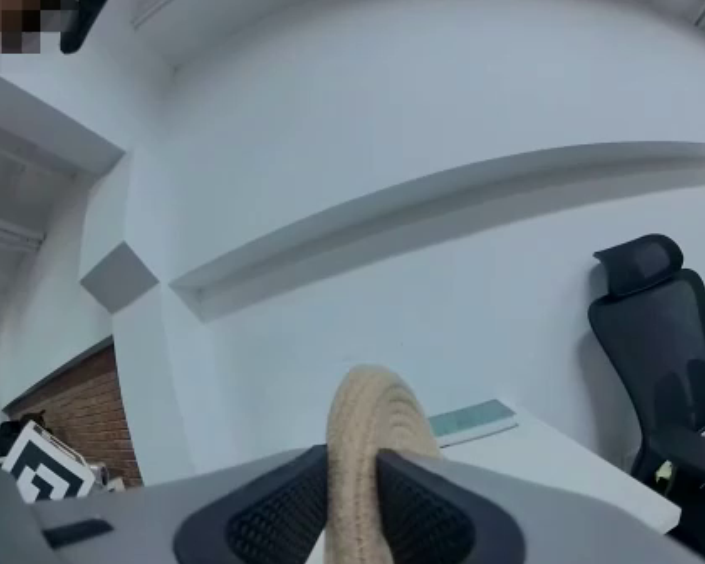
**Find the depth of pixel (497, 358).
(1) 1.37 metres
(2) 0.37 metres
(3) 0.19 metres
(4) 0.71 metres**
4

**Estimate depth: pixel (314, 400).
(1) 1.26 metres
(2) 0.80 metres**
2

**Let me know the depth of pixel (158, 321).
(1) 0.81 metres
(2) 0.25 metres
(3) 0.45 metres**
1

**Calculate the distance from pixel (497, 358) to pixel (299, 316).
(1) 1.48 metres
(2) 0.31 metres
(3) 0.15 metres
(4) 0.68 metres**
4

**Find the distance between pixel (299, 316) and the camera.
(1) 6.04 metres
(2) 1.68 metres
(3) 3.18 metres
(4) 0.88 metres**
4

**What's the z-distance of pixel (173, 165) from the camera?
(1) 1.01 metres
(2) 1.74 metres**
1

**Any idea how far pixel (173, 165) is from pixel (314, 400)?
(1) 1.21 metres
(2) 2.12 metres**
1

